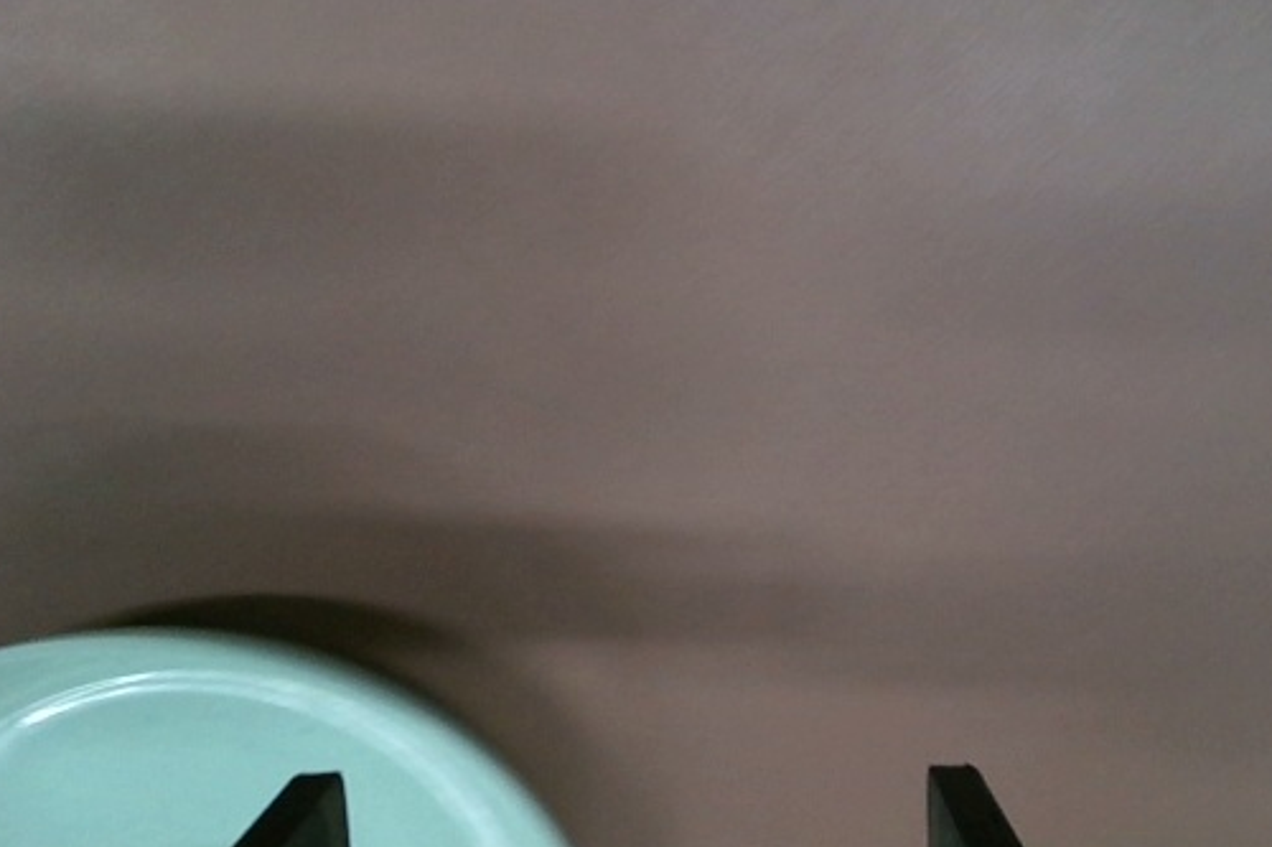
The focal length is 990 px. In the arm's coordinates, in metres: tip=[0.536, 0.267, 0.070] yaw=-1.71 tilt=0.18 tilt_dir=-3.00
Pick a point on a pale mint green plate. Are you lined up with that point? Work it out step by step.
Pale mint green plate: at (69, 777)
Spot straight below the gripper: (639, 584)
Gap right in the image ≈ -0.138 m
Gap up in the image ≈ -0.041 m
Image right, in the arm's axes = (cos(yaw), sin(yaw)) = (cos(-1.71), sin(-1.71)) = (-0.139, -0.990)
Image up, in the arm's axes = (-sin(yaw), cos(yaw)) = (0.990, -0.139)
Move = gap right × image right + gap up × image up = -0.138 × (-0.139, -0.990) + (-0.041) × (0.990, -0.139) = (-0.021, 0.142) m
Target = tip + move = (0.536, 0.267) + (-0.021, 0.142) = (0.515, 0.409) m
Length of the move = √((-0.021)² + 0.142²) = 0.144 m
Lined up (within 0.02 m)? 0.144 ≥ 0.02, so no
